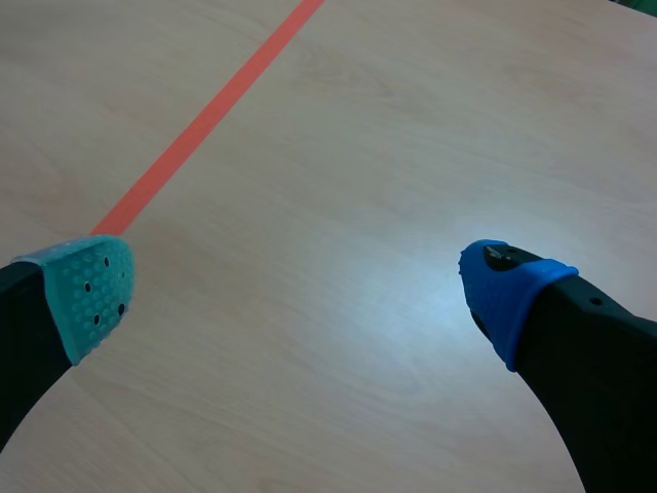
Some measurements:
Between the point at (92, 424) and the point at (529, 224), the lens is nearest to the point at (92, 424).
The point at (311, 272) and the point at (344, 356) are 0.066 meters apart.
Measured from the camera, the closer of the point at (419, 347) and the point at (287, 47) is the point at (419, 347).
In this image, the depth of the point at (46, 412) is roughly 0.249 meters.
